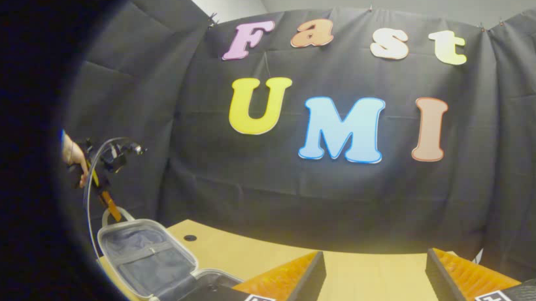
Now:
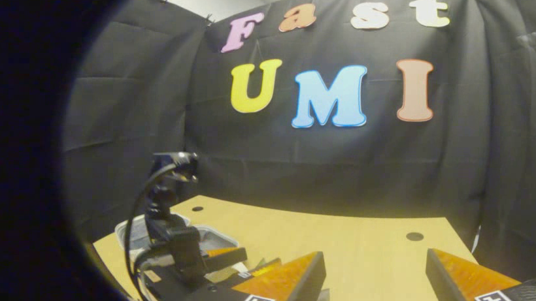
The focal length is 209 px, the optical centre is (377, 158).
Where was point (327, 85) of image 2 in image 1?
[342, 116]
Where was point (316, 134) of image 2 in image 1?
[326, 167]
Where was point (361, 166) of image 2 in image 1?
[371, 203]
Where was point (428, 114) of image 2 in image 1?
[440, 154]
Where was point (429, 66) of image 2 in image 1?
[445, 106]
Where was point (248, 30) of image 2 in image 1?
[255, 39]
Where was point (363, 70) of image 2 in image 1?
[381, 104]
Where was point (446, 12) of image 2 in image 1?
[463, 49]
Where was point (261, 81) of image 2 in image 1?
[267, 100]
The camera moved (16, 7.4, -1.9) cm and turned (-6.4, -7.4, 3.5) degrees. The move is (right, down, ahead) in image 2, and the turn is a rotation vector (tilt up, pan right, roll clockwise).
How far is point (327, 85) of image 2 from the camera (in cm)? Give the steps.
Match in image 1: (342, 116)
Lens distortion: too large to triangulate
Estimated depth ≈ 84.0 cm
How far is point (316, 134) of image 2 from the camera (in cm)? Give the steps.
Match in image 1: (326, 167)
Lens distortion: small
Without the rotation = (326, 167) rotated by (6.4, 7.4, -3.5) degrees = (354, 146)
Parallax in x = 354 - 316 = 38 px
Pixels from centre = 354 - 377 = -23 px
Depth = (focal length * move right - pixels from centre * move ahead) / parallax = (209 * 16 - (-23) * (-1.9)) / 38 = (3344 - 43.7) / 38 = 3300.3 / 38 = 86.9 cm
